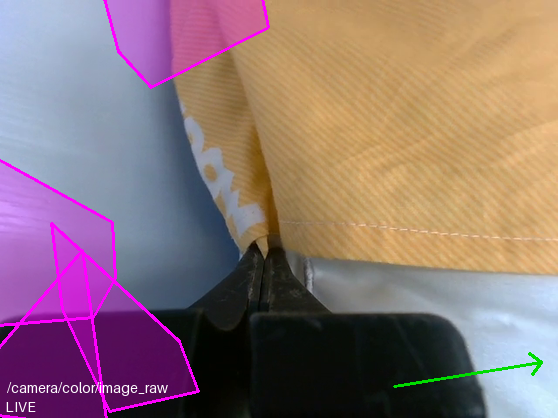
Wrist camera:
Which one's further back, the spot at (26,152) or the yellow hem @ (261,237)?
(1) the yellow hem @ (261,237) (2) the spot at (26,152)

2

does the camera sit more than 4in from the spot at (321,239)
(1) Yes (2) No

1

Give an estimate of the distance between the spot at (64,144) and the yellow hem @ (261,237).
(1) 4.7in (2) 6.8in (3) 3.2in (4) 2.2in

1

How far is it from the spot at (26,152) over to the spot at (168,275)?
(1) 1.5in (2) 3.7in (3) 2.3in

2

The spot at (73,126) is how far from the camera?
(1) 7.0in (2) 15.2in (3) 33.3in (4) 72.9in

1

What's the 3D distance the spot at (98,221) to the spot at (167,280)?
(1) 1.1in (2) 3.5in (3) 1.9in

3

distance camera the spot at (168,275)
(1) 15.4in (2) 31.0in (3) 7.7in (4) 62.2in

3

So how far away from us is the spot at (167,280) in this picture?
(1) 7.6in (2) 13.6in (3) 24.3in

1

